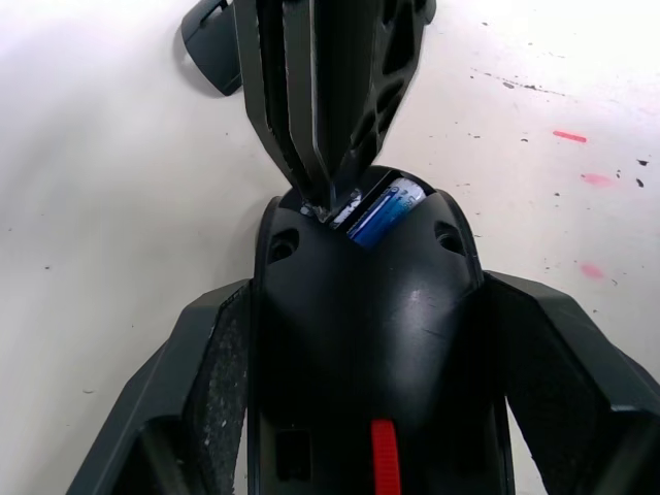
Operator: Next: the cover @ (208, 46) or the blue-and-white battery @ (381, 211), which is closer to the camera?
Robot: the blue-and-white battery
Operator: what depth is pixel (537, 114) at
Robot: 16.2 centimetres
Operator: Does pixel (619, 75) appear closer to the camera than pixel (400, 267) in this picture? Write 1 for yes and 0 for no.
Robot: 0
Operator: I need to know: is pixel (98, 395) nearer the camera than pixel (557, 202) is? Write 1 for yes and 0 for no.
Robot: 1
